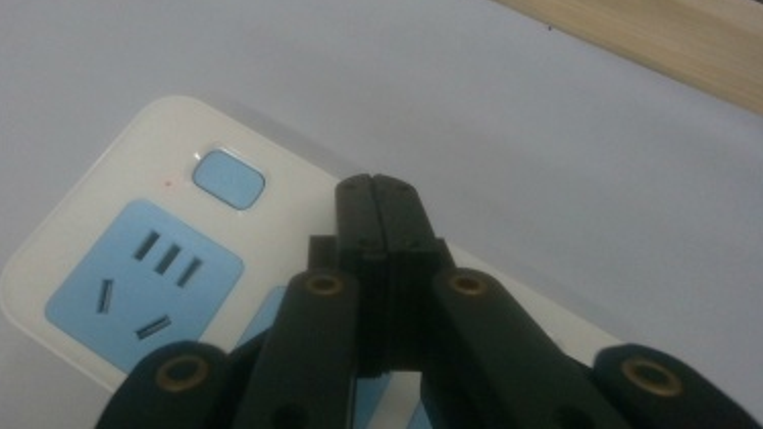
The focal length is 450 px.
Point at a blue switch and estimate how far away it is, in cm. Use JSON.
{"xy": [225, 178], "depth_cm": 11.6}
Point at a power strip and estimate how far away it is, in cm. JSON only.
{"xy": [160, 260], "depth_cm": 10.7}
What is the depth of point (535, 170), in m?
0.161
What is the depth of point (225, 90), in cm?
16.1
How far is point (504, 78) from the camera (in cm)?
17.4
